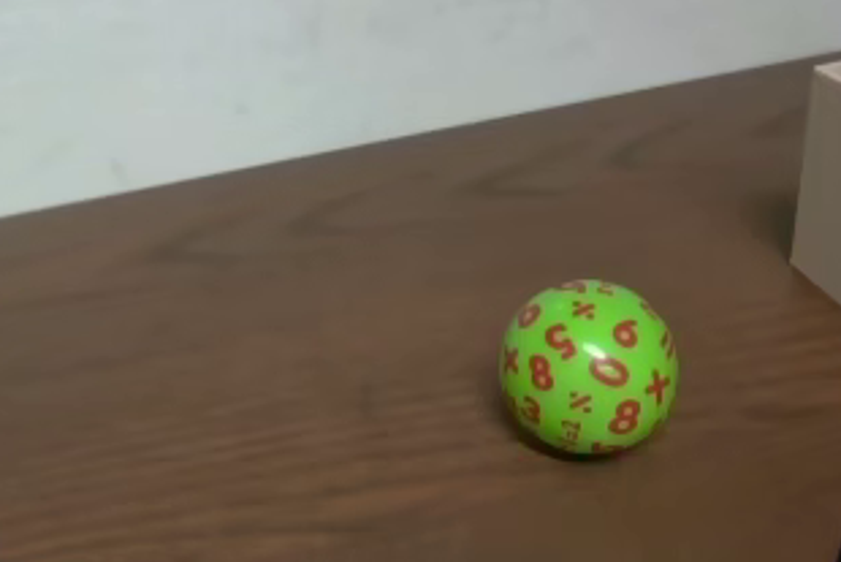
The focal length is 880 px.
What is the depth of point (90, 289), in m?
0.501
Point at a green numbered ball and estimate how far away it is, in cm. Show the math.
Location: (590, 348)
Edges: (500, 366), (676, 366)
Size in pixels = 676 − 500 = 176 px
Actual size ≈ 6.3 cm
Depth = focal length × actual size / size in pixels = 880 × 6.3 / 176 = 31.5 cm
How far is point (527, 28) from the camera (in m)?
0.607
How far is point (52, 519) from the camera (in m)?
0.350
